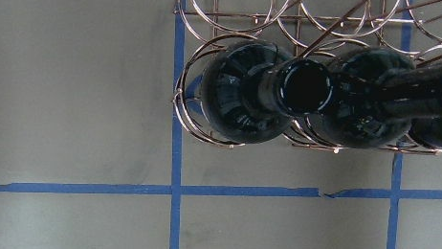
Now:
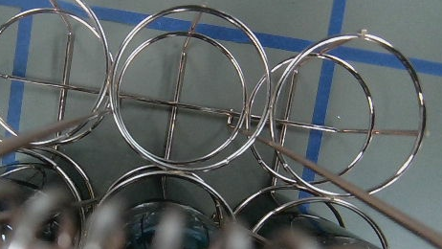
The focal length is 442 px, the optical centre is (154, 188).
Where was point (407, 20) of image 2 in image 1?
out of view
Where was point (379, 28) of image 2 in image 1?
out of view
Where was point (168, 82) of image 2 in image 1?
[292, 2]
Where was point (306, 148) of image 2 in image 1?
[400, 39]
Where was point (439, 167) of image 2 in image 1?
out of view
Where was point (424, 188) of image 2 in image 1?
out of view
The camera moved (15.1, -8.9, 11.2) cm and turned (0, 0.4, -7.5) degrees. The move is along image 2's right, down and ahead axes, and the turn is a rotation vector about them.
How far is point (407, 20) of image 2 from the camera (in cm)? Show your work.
Same point in image 1: out of view, so can't triangulate
Depth ≈ 33.9 cm
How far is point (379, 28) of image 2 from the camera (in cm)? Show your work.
Same point in image 1: out of view, so can't triangulate
Depth ≈ 33.9 cm
